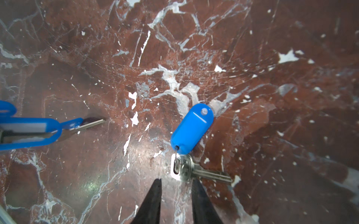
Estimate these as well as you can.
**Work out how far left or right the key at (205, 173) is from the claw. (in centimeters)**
3 centimeters to the right.

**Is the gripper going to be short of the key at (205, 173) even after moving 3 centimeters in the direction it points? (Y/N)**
N.

